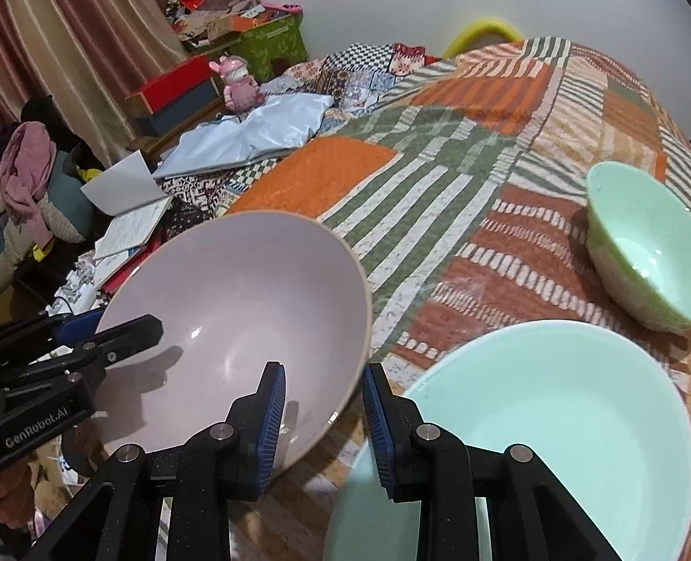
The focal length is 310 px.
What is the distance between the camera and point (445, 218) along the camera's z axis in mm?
216

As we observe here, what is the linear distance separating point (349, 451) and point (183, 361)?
0.109m

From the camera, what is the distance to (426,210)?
22.5cm

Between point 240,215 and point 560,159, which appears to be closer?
point 240,215

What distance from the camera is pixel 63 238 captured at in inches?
26.94

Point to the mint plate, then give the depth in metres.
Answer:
(558, 443), 0.106 metres

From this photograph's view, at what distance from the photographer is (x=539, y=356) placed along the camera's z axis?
0.401ft

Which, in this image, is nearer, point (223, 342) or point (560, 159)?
point (223, 342)

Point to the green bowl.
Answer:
(654, 250)

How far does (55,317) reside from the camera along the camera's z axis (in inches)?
5.01

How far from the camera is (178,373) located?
0.158m

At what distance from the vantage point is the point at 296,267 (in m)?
0.168

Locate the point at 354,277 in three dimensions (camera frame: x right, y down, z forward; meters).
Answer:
(0.004, -0.001, 0.136)

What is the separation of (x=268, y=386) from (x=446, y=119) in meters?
0.349

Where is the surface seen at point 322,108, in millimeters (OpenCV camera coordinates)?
(-49, -423, 683)

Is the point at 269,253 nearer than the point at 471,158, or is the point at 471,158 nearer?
the point at 269,253

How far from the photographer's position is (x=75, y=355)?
96mm

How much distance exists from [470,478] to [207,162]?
0.698 meters

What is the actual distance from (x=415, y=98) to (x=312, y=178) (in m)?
0.237
